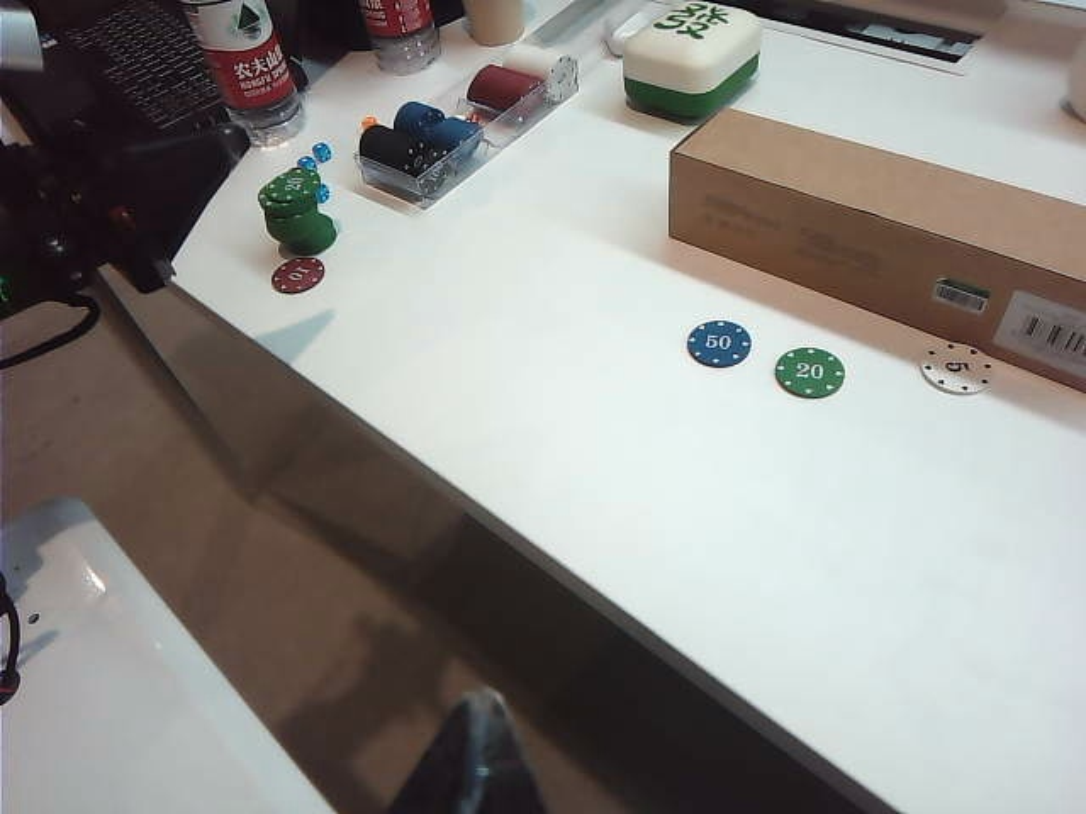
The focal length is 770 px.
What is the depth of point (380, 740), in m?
1.049
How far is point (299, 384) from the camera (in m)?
0.513
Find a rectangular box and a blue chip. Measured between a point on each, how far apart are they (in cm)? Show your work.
Rectangular box: at (883, 223), depth ≈ 43.5 cm
Blue chip: at (718, 341), depth ≈ 47.7 cm
Offset across the image ≈ 10.4 cm
Depth offset = 47.7 - 43.5 = 4.2 cm
Distance = √(offset across the image² + depth offset²) = √(10.4² + 4.2²) = 11.2 cm
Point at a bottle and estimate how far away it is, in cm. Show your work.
Location: (236, 61)
Opposite edges: (213, 79), (282, 49)
Apparent size = √((282 - 213)² + (79 - 49)²) = 75 px
Physical size ≈ 6.3 cm
Distance = focal length · physical size / apparent size = 770 · 6.3 / 75 = 64.7 cm
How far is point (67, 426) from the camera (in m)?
1.537
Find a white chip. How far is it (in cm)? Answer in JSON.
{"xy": [957, 370], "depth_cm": 43.9}
